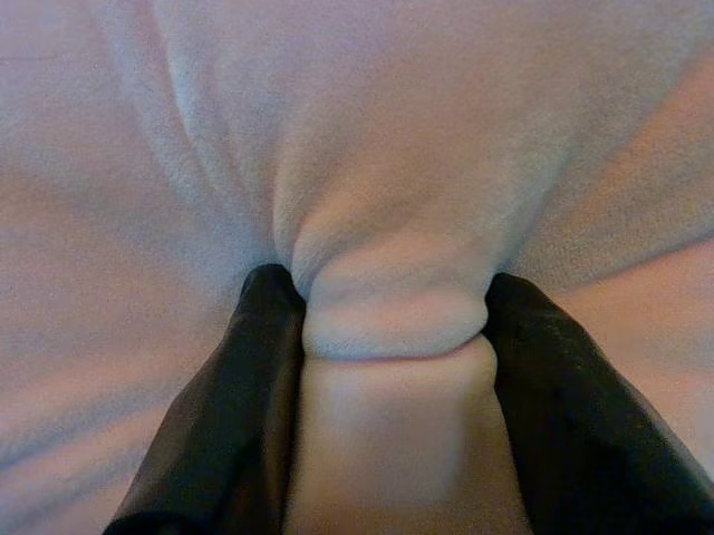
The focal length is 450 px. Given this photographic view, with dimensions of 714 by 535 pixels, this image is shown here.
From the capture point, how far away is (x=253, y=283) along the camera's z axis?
0.082 m

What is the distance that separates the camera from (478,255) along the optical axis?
0.258 feet

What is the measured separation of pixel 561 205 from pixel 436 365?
3.9 cm

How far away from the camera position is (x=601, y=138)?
0.076m

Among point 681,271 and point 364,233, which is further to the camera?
point 681,271

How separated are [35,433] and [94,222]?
42 mm

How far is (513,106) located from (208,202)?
5.4cm

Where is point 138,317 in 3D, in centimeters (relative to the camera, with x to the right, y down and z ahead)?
(-4.3, 1.0, 9.0)

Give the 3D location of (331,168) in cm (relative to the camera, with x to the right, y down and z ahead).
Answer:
(-0.4, -1.5, 7.1)

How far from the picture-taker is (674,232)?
0.088 metres

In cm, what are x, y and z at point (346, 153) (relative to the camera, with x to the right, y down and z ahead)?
(-0.1, -1.7, 6.9)

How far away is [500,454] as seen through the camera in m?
0.077

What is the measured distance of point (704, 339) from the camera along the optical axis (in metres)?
0.093

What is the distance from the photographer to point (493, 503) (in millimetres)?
75

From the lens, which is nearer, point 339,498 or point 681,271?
point 339,498

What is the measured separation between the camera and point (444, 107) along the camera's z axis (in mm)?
67

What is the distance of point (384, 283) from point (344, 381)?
0.017m

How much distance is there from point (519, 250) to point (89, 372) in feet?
0.289

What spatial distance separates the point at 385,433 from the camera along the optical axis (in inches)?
2.84

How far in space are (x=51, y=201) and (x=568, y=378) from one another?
0.092 meters
